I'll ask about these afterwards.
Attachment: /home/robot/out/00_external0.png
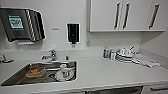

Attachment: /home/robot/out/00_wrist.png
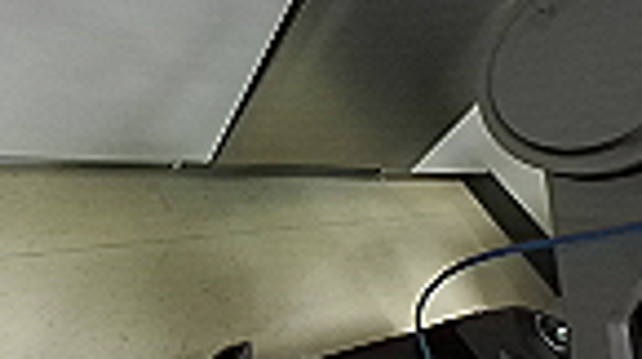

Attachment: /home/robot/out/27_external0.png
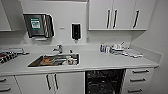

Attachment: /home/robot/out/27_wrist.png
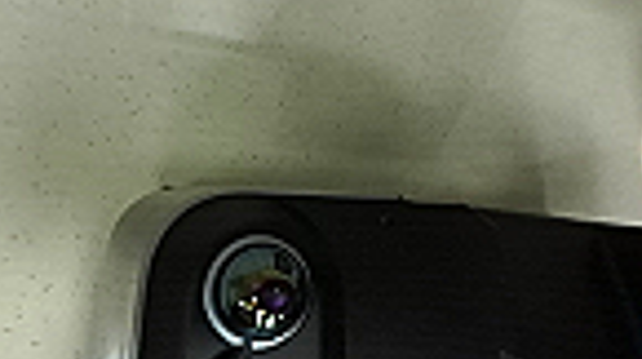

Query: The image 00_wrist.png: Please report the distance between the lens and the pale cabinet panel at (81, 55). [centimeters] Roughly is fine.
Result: Approximately 49 centimeters
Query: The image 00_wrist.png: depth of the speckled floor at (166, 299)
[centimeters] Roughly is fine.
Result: Approximately 63 centimeters
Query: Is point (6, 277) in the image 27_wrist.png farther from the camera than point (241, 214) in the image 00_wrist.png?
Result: No
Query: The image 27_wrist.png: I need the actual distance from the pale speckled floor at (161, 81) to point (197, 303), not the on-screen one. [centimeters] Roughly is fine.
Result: Approximately 38 centimeters
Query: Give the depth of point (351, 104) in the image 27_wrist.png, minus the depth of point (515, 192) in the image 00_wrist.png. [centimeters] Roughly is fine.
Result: -92 centimeters
